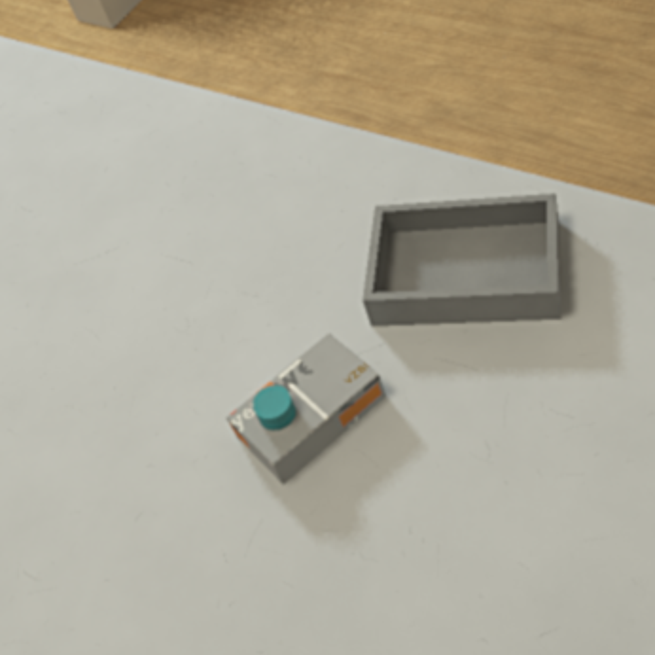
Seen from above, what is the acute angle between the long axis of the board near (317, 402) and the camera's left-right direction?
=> About 40 deg
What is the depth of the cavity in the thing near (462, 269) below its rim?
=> About 16 mm
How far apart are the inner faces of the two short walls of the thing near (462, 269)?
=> About 81 mm
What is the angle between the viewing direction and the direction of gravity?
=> About 40 deg
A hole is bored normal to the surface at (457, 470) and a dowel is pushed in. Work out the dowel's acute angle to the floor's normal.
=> About 0 deg
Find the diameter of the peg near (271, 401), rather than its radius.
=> About 17 mm
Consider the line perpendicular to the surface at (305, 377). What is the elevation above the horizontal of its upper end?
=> About 90 deg
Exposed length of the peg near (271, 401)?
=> About 10 mm
